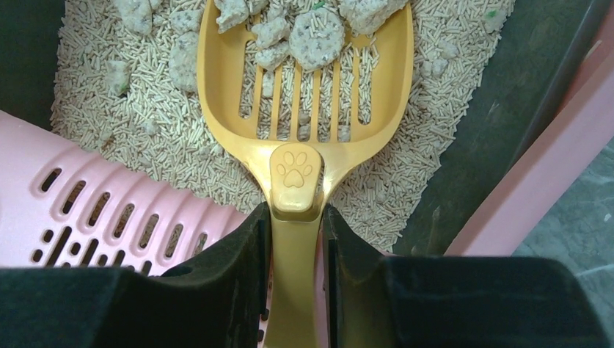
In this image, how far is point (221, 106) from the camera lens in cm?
16.8

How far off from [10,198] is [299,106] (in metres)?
0.140

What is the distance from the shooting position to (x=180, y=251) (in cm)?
14.4

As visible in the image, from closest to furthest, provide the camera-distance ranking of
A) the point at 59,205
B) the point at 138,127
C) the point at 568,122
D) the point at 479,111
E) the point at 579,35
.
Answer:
the point at 568,122
the point at 579,35
the point at 59,205
the point at 479,111
the point at 138,127

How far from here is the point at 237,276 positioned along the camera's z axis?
75 mm

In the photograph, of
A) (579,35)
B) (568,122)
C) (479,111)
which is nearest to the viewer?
(568,122)

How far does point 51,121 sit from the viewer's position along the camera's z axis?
0.642 feet

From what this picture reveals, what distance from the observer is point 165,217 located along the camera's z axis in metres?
0.145

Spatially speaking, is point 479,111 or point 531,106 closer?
point 531,106

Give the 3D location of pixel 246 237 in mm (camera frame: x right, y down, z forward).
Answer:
(-19, 20, 101)

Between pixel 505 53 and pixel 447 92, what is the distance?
0.105ft

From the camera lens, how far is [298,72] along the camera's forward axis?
18.0 cm

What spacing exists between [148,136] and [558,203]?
10.07 inches

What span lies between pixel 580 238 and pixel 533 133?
125 millimetres

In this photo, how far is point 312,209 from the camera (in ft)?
0.428

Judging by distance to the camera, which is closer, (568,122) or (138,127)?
(568,122)

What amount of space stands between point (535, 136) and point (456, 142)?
2.00 inches

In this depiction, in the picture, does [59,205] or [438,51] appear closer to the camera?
[59,205]

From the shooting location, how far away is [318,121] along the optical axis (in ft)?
0.598

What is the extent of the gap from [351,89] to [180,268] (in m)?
0.135

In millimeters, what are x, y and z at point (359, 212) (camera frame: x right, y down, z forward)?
(32, 23, 191)

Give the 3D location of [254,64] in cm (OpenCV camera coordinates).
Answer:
(-3.0, -6.3, 18.4)

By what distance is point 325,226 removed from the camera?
11.9 centimetres
